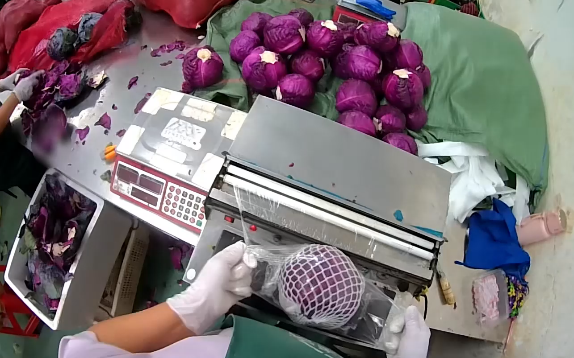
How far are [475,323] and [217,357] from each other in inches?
26.86

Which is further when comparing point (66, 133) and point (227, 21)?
point (227, 21)

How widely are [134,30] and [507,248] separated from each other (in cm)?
154.0

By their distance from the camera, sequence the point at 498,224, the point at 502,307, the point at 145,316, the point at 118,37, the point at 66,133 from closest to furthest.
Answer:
the point at 145,316, the point at 502,307, the point at 498,224, the point at 66,133, the point at 118,37

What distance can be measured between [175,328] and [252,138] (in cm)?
38.0

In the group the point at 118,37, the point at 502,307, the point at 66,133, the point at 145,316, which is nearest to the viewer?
the point at 145,316

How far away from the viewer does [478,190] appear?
2.045 ft

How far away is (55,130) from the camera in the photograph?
0.704 metres

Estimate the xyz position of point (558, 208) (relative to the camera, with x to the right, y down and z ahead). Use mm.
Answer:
(730, 66, 462)

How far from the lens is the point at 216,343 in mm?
286

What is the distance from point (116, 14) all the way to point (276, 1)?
65.4cm

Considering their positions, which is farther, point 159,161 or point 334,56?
point 334,56

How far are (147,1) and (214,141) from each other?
0.864m

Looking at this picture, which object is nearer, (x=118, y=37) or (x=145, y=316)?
(x=145, y=316)

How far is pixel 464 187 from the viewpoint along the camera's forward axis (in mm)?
643

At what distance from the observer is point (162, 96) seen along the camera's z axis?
2.087 feet

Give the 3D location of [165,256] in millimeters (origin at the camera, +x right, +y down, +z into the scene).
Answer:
(-640, 401, 1307)

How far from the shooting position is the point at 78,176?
0.659m

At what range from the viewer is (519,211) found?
1.972ft

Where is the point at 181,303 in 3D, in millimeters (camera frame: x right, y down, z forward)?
(-138, 160, 313)

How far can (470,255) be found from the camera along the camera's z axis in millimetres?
615

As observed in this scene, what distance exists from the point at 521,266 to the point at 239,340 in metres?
0.750

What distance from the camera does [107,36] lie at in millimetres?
779
